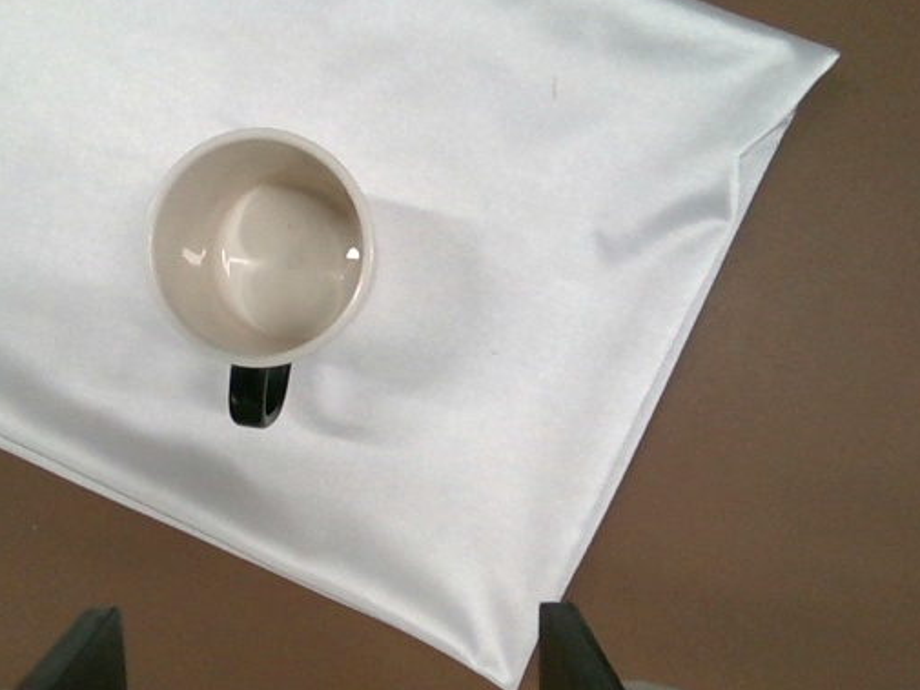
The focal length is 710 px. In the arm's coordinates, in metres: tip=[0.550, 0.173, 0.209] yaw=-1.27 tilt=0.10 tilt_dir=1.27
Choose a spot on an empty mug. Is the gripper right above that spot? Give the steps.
Empty mug: at (263, 248)
Spot straight below the gripper: (386, 448)
Error right in the image ≈ -0.063 m
Error up in the image ≈ 0.104 m
Image right, in the arm's axes = (cos(yaw), sin(yaw)) = (cos(-1.27), sin(-1.27)) = (0.296, -0.955)
Image up, in the arm's axes = (-sin(yaw), cos(yaw)) = (0.955, 0.296)
Move = error right × image right + error up × image up = -0.063 × (0.296, -0.955) + 0.104 × (0.955, 0.296) = (0.081, 0.091) m
New position = tip + move = (0.550, 0.173) + (0.081, 0.091) = (0.631, 0.264) m
Length of the move = √(0.081² + 0.091²) = 0.122 m
Lined up (within 0.02 m)? 0.122 ≥ 0.02, so no
